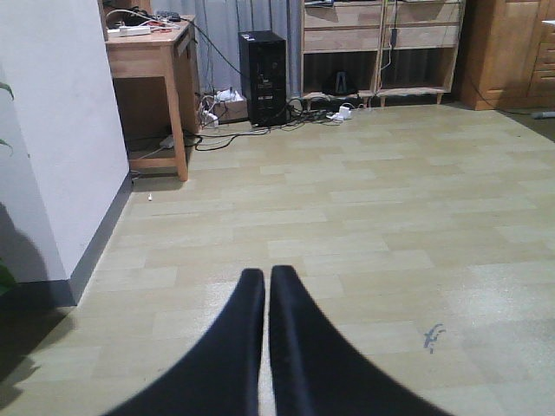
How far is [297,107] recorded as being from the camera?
3.477 metres

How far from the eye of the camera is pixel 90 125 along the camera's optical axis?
66.27 inches

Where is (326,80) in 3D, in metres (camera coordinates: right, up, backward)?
(0.459, 0.877, -3.430)

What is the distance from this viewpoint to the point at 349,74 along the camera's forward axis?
351.0 cm

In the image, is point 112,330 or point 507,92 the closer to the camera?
point 112,330

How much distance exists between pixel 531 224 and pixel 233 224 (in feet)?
4.173

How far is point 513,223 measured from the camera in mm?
1855

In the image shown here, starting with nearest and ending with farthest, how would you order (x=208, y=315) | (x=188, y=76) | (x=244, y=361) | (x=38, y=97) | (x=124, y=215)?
1. (x=244, y=361)
2. (x=38, y=97)
3. (x=208, y=315)
4. (x=124, y=215)
5. (x=188, y=76)

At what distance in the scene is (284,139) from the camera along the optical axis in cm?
285.5

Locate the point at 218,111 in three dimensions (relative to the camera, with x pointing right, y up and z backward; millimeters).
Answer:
(-365, 573, -3127)

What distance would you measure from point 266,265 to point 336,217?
0.472 m

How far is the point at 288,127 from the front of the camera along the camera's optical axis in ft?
10.028

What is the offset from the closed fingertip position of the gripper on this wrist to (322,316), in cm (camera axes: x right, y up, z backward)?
(1.1, 0.4, 3.2)

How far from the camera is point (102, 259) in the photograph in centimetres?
169.0

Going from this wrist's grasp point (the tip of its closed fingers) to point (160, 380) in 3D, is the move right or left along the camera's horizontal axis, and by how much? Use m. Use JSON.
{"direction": "left", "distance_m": 0.017}

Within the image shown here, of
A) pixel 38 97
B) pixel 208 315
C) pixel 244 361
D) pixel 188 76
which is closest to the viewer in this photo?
pixel 244 361

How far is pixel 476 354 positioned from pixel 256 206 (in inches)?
43.64

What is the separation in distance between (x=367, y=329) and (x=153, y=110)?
2.141 meters

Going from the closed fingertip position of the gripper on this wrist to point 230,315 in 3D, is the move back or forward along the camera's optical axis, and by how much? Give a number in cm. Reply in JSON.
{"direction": "back", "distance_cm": 3.0}

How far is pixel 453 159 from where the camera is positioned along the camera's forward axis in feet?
8.130

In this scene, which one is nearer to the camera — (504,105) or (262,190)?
(262,190)

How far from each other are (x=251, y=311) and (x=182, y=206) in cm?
201.4

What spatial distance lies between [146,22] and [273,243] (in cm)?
136.8

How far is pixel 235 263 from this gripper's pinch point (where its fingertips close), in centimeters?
155.0

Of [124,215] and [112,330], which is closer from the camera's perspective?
[112,330]

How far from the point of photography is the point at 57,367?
123.5 centimetres

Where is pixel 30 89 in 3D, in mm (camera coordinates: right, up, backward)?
(-676, 285, -1226)
